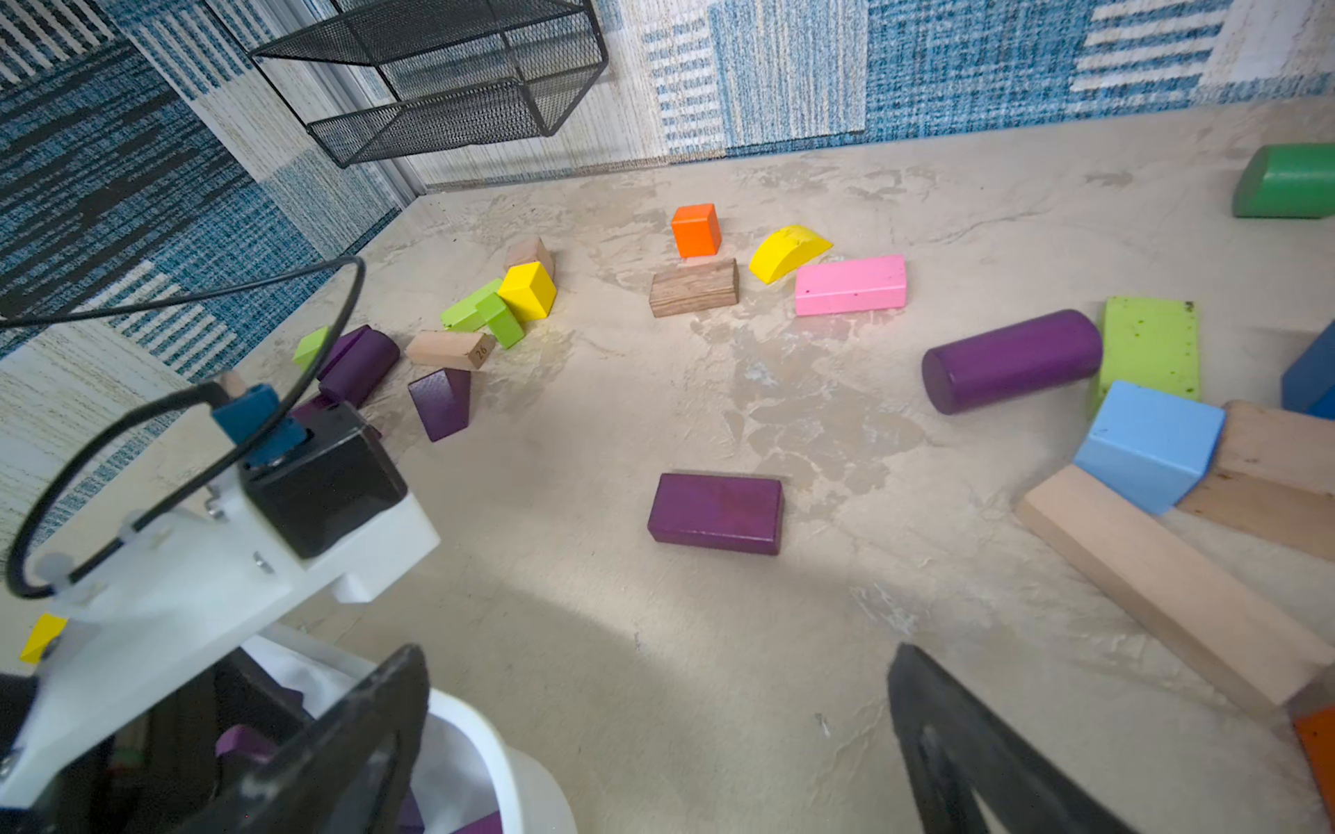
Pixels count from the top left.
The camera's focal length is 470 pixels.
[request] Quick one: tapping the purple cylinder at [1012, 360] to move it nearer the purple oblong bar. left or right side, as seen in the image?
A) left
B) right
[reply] B)
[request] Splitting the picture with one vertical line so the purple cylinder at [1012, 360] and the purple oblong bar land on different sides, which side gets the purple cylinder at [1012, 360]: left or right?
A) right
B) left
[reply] A)
